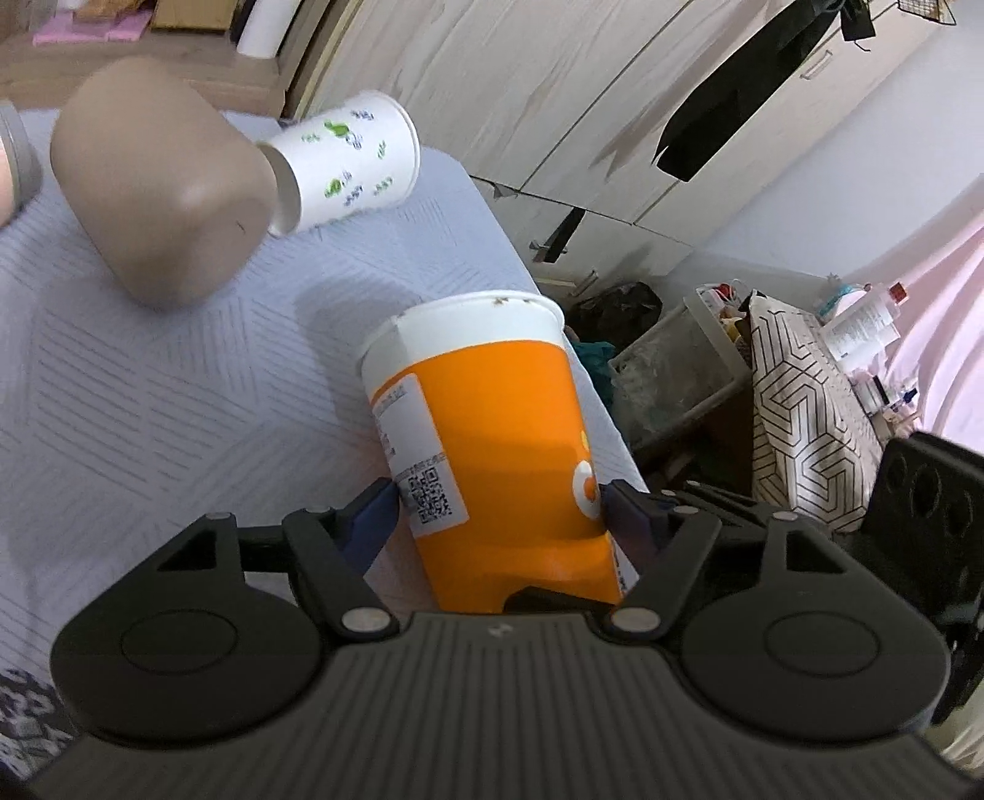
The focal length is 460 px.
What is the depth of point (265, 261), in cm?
20.2
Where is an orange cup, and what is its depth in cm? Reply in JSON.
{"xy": [492, 442], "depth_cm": 13.4}
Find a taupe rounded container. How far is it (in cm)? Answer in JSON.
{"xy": [153, 190], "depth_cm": 11.2}
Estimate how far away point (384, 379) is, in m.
0.147
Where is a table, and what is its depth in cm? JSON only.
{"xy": [153, 399], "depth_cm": 13.8}
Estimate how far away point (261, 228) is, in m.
0.163
